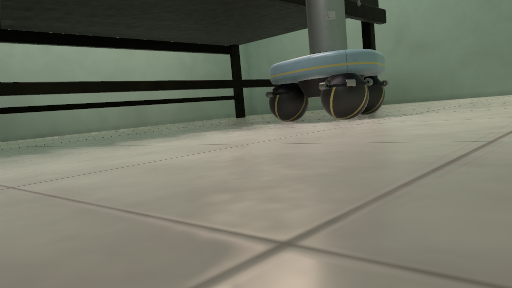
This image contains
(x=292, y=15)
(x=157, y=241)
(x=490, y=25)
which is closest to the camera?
(x=157, y=241)

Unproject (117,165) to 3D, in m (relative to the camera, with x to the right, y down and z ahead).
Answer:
(-0.229, 0.036, 0.664)

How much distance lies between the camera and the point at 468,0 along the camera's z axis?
3.21 meters

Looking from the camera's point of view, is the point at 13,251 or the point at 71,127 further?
the point at 71,127

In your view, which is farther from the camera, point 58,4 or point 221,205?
point 58,4

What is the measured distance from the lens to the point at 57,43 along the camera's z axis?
268.4 centimetres

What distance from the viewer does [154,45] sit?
3.24 m

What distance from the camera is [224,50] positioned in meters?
3.80

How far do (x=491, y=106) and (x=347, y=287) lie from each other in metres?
1.63

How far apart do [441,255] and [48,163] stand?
81.9 cm

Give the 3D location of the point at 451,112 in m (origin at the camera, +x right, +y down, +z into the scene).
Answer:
(0.663, -0.107, 1.360)

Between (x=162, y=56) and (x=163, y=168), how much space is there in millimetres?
3625

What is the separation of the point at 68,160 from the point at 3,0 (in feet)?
5.03

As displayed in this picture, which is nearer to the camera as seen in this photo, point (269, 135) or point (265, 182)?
point (265, 182)

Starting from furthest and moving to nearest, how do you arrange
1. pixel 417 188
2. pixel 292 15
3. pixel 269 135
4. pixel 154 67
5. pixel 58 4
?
pixel 154 67
pixel 292 15
pixel 58 4
pixel 269 135
pixel 417 188

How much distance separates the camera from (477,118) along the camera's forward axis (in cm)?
97.6

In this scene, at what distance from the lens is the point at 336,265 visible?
0.581 feet

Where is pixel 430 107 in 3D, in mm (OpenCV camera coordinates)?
(876, -183, 2013)

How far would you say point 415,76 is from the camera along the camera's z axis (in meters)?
3.56

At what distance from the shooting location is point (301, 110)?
1765 mm

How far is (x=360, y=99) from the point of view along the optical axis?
1.45 m

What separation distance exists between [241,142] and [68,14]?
185.9 centimetres

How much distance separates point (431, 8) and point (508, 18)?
0.59 meters
